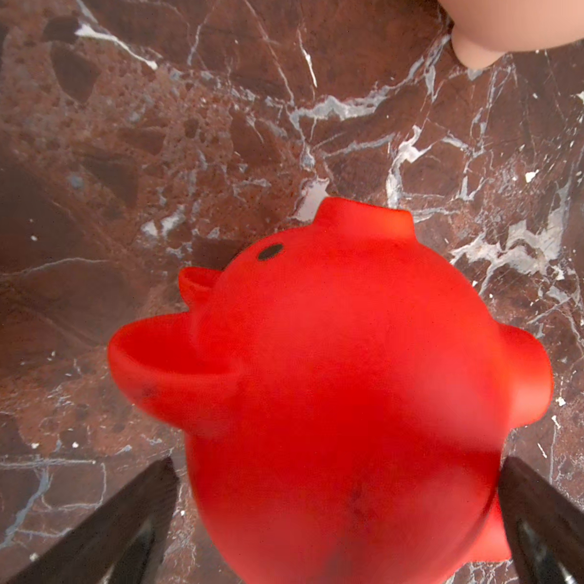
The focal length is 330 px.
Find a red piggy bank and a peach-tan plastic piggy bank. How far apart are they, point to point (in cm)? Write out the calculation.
Red piggy bank: at (338, 375), depth ≈ 7.3 cm
Peach-tan plastic piggy bank: at (497, 27), depth ≈ 11.4 cm
Gap across the image ≈ 11.8 cm
Depth gap = 11.4 − 7.3 = 4.1 cm
Straight-line distance = √(gap across the image² + depth gap²) = √(11.8² + 4.1²) = 12.5 cm
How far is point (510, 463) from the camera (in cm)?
8.9
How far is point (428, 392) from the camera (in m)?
0.075
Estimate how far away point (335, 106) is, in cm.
14.5
